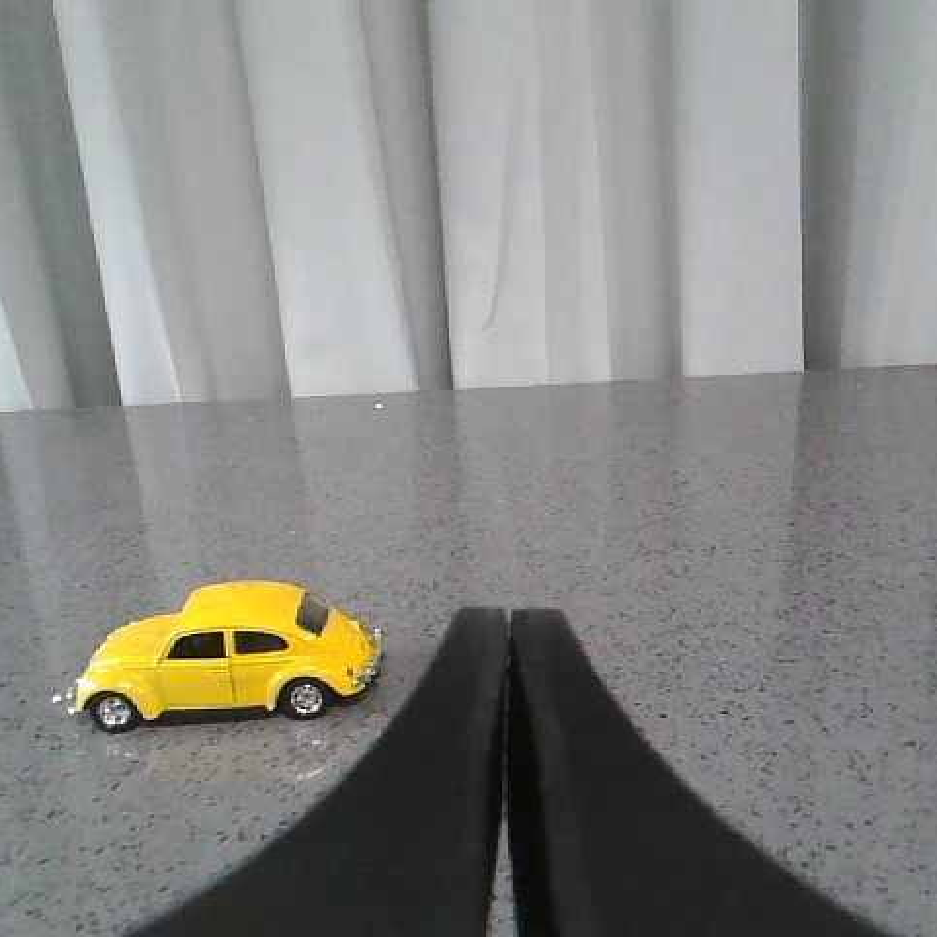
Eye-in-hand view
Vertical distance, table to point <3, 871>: 0.000 m
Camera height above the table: 0.203 m
